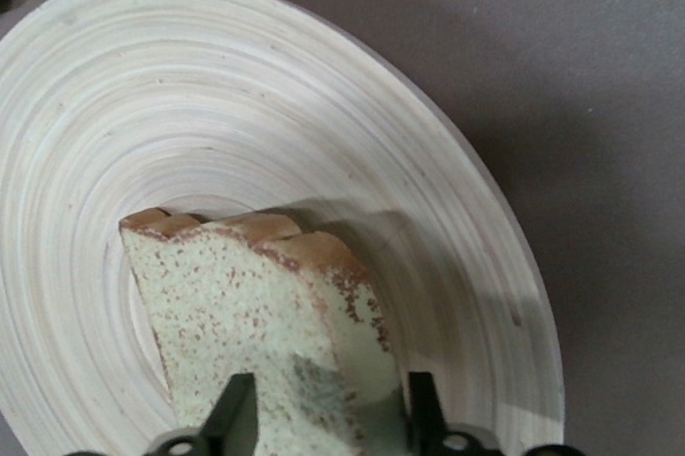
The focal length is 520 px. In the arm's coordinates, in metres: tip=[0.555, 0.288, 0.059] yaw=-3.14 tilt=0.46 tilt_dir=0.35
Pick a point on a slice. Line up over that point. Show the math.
Slice: at (246, 294)
Spot straight below the gripper: (330, 398)
Error right in the picture: about -0.033 m
Error up in the picture: about 0.028 m
Picture right, in the arm's axes = (cos(yaw), sin(yaw)) = (cos(-3.14), sin(-3.14)) = (-1.000, -0.002)
Picture up, in the arm's axes = (-sin(yaw), cos(yaw)) = (0.002, -1.000)
Move = error right * picture right + error up * picture up = -0.033 * (-1.000, -0.002) + 0.028 * (0.002, -1.000) = (0.033, -0.028) m
Target = tip + move = (0.555, 0.288) + (0.033, -0.028) = (0.588, 0.260) m
Length of the move = sqrt(0.033^2 + (-0.028)^2) = 0.043 m
Lined up before the move (within 0.02 m)? 0.043 >= 0.02, so no
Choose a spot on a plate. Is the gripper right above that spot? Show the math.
Plate: at (177, 93)
Spot straight below the gripper: (330, 398)
Error right in the picture: about -0.083 m
Error up in the picture: about 0.092 m
Picture right, in the arm's axes = (cos(yaw), sin(yaw)) = (cos(-3.14), sin(-3.14)) = (-1.000, -0.002)
Picture up, in the arm's axes = (-sin(yaw), cos(yaw)) = (0.002, -1.000)
Move = error right * picture right + error up * picture up = -0.083 * (-1.000, -0.002) + 0.092 * (0.002, -1.000) = (0.083, -0.092) m
Target = tip + move = (0.555, 0.288) + (0.083, -0.092) = (0.638, 0.196) m
Length of the move = sqrt(0.083^2 + (-0.092)^2) = 0.124 m
Lined up (within 0.02 m)? 0.124 >= 0.02, so no
